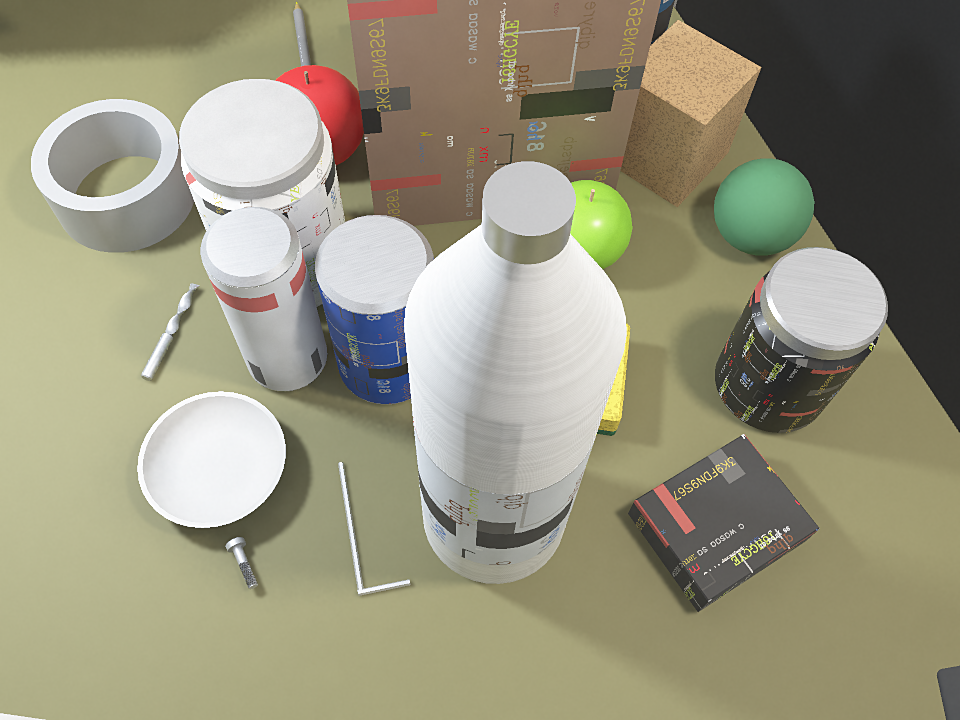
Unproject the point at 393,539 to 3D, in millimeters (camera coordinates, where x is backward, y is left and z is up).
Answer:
(-564, 52, -109)

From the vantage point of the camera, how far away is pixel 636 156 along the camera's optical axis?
0.68 m

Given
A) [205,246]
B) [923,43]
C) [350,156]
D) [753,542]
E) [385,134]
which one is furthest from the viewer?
[923,43]

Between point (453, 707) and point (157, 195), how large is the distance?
383mm

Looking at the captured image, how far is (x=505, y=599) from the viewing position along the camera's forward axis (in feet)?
1.80

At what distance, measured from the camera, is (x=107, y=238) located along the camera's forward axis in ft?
2.11

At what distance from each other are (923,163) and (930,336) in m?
0.18

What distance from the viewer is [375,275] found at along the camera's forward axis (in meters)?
0.51

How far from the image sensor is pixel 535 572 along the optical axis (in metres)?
0.56

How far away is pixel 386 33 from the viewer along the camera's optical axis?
1.686 feet

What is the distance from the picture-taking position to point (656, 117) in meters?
0.63

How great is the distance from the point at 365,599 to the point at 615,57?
35.4 centimetres

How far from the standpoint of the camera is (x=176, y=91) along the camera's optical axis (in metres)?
0.73

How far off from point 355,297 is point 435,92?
14.5cm

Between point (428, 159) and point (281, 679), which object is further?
point (428, 159)

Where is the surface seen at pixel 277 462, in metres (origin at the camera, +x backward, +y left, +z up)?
(-0.570, 0.124, -0.063)

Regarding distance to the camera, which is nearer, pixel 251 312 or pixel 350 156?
pixel 251 312
